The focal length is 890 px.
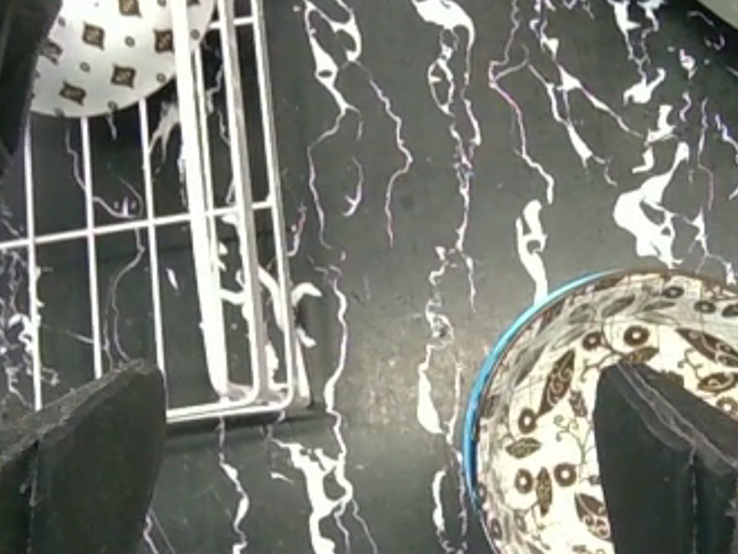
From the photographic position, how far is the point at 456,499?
1.265ft

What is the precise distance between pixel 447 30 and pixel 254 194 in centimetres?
12.2

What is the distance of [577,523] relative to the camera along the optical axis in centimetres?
28.3

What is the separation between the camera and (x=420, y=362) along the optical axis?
398 mm

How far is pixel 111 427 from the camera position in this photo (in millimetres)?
126

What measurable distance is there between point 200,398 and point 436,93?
0.180m

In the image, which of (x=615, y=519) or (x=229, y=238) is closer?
(x=615, y=519)

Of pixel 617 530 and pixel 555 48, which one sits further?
pixel 555 48

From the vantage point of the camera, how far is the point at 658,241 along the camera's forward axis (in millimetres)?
393

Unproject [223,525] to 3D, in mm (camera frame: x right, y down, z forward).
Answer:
(-64, 111, 397)

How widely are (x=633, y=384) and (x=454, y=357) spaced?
0.268 metres

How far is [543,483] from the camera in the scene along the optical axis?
0.285m

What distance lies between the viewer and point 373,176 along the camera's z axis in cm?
41.6

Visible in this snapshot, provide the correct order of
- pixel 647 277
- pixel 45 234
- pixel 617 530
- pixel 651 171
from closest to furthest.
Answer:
1. pixel 617 530
2. pixel 647 277
3. pixel 651 171
4. pixel 45 234

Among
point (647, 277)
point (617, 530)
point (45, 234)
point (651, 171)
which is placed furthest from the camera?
point (45, 234)

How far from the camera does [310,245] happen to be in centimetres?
41.4

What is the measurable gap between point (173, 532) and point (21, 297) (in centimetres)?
13.3

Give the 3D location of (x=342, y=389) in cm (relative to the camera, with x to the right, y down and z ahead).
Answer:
(-1.2, 5.1, 40.0)

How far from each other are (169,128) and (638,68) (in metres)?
0.226

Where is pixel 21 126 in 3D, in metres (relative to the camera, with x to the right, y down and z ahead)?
(-0.116, -0.050, 0.303)

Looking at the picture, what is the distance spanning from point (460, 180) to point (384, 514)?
0.510 ft

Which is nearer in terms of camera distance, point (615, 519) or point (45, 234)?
point (615, 519)

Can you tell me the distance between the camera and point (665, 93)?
0.405 metres
